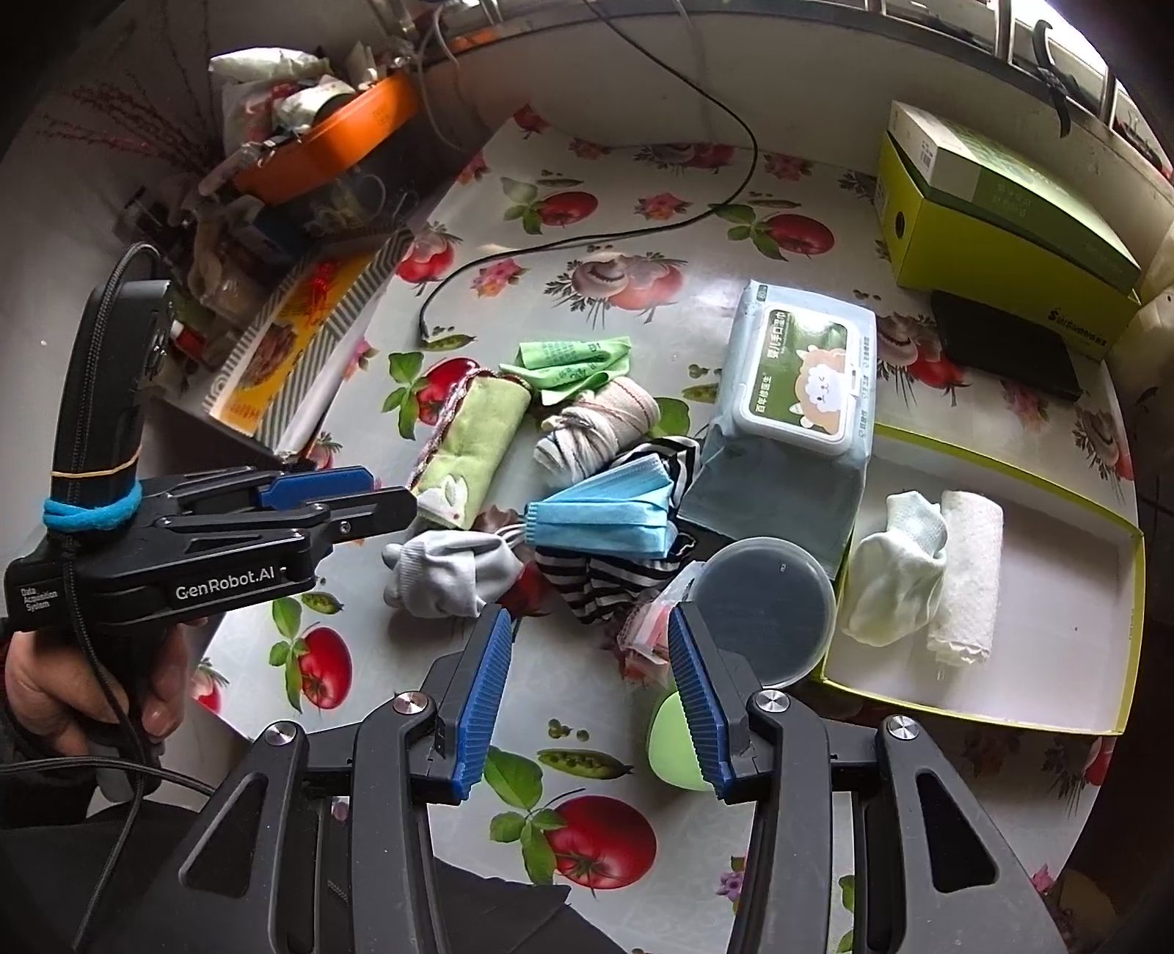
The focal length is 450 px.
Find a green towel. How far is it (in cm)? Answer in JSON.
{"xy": [560, 369], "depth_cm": 31.3}
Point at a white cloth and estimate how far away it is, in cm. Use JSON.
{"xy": [894, 568], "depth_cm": 17.7}
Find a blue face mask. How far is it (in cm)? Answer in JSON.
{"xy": [617, 514], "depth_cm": 23.3}
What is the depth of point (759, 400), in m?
0.215
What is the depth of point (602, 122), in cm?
42.0
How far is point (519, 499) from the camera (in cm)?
30.8
